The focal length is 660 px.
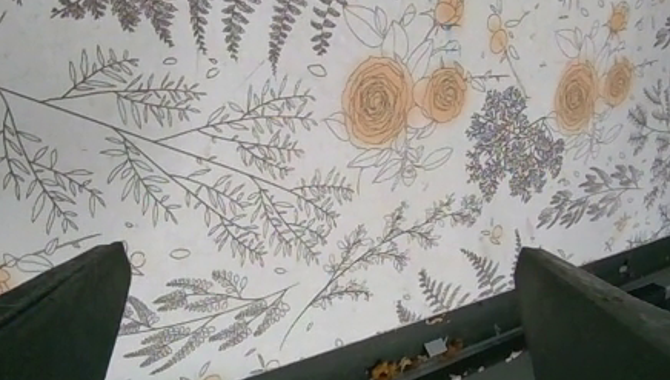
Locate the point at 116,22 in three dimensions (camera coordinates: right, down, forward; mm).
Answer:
(-72, -55, 214)

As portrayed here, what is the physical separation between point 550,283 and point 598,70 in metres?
0.29

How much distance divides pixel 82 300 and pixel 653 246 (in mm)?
470

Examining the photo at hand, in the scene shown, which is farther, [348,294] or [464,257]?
[464,257]

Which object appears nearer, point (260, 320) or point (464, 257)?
point (260, 320)

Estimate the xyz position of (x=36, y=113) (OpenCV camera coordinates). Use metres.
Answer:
(-0.094, -0.024, 0.206)

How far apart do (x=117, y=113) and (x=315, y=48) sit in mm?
83

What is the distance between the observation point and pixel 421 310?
33.8 cm

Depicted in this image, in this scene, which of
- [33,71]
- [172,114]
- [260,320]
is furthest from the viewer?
[260,320]

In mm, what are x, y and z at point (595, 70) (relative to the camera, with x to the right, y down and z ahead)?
(150, -69, 380)

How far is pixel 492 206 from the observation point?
35.3 centimetres

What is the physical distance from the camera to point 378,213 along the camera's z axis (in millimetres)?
305

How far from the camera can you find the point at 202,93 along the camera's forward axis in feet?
0.78

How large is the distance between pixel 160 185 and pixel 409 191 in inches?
4.89

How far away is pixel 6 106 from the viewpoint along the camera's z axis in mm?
201

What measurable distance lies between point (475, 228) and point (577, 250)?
10.2 cm

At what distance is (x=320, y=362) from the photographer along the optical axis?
1.068 feet

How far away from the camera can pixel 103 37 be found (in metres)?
0.21

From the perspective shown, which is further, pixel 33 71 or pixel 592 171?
pixel 592 171

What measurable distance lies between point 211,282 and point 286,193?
47mm

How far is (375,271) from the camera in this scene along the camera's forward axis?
1.023ft

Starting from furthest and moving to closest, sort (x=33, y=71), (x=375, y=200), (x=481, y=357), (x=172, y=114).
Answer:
(x=481, y=357) > (x=375, y=200) > (x=172, y=114) > (x=33, y=71)

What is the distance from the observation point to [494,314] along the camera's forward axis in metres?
0.40
